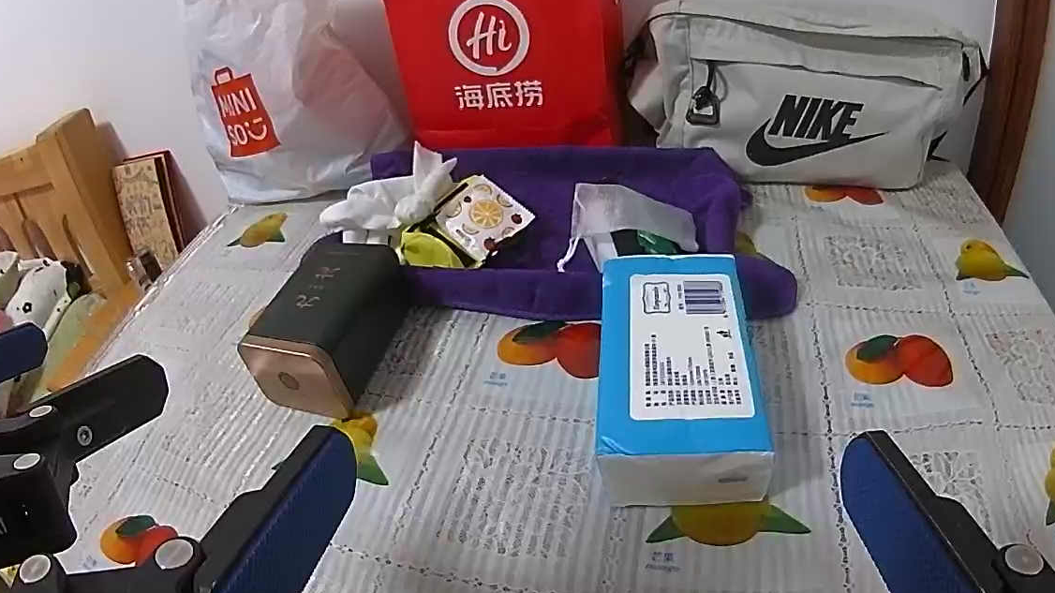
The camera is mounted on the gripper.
[request] What gripper opening do I need for the blue tissue pack @ column 683, row 431 in inches?
[reply] about 3.3 inches
[request] Who is nearer to the camera, the purple cloth @ column 522, row 283 or the white pouch @ column 293, row 118?
[reply] the purple cloth
